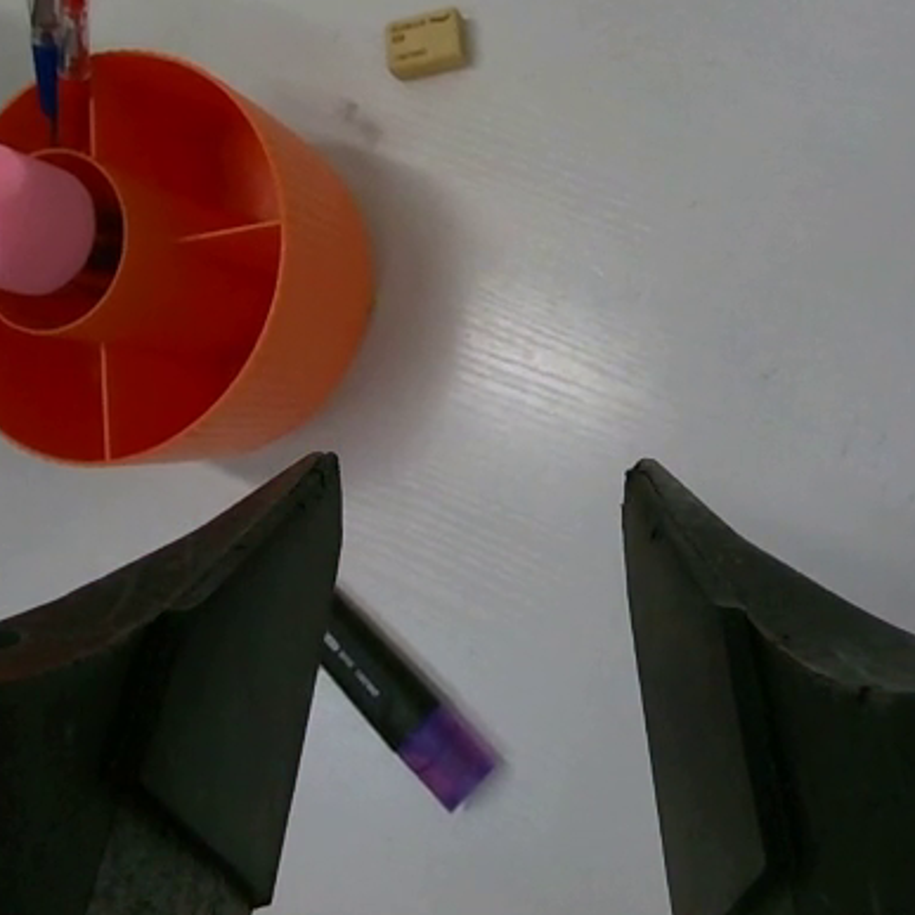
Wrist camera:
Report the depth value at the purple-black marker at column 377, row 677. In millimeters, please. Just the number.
370
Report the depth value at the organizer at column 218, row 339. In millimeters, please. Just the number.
352
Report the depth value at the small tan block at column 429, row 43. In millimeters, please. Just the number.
389
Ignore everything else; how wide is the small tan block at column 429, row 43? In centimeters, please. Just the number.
3.5
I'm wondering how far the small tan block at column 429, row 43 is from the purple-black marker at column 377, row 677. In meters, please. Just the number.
0.261
